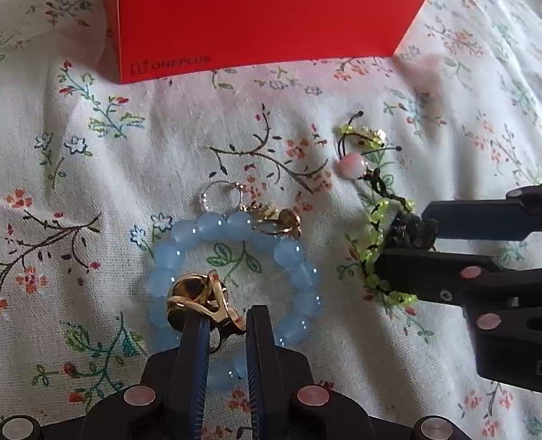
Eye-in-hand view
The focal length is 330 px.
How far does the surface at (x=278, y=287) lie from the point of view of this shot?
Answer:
154 mm
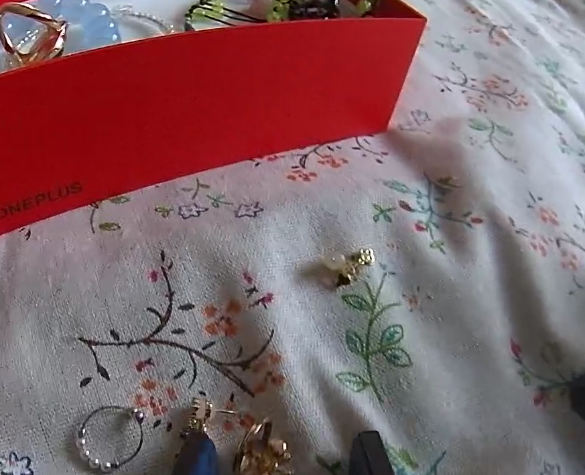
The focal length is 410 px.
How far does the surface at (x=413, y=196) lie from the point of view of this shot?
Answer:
182 mm
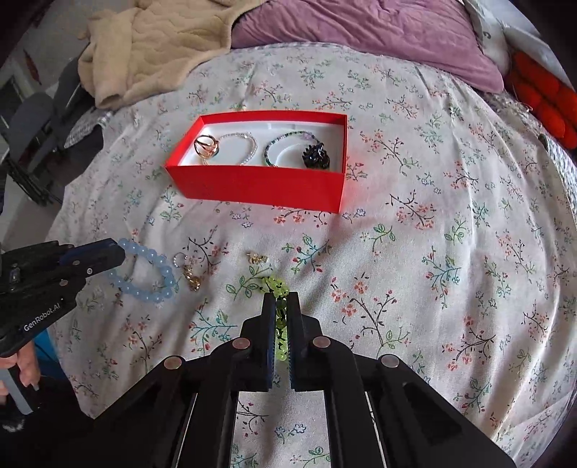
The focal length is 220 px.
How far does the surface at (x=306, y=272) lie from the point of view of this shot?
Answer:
187 mm
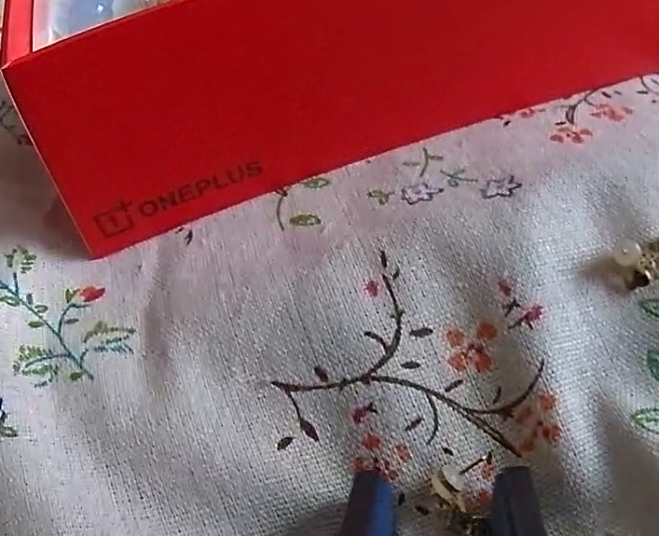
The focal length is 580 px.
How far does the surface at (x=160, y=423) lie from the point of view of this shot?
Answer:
129 mm
